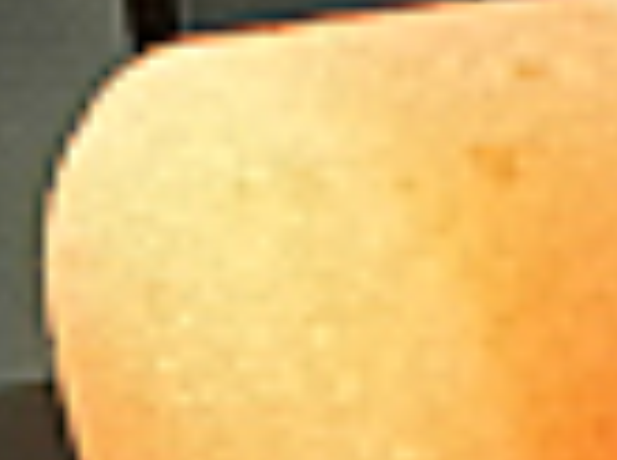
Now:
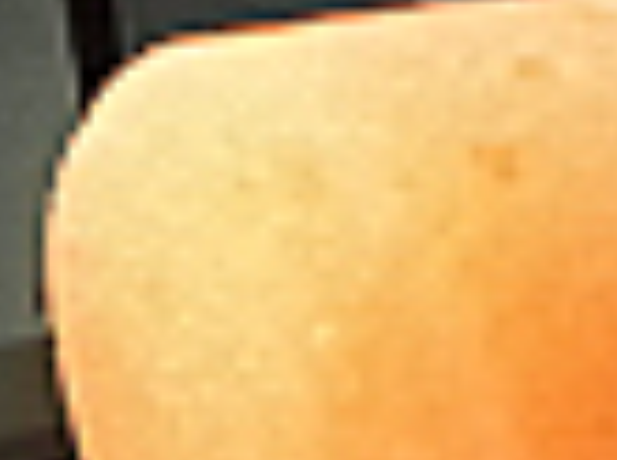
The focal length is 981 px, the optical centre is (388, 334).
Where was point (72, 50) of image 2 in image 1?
hidden
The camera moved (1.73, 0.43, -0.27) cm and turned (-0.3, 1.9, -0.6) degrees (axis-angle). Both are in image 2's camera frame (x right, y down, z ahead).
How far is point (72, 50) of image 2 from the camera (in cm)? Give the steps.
Match in image 1: hidden, so can't triangulate
Depth ≈ 51.1 cm
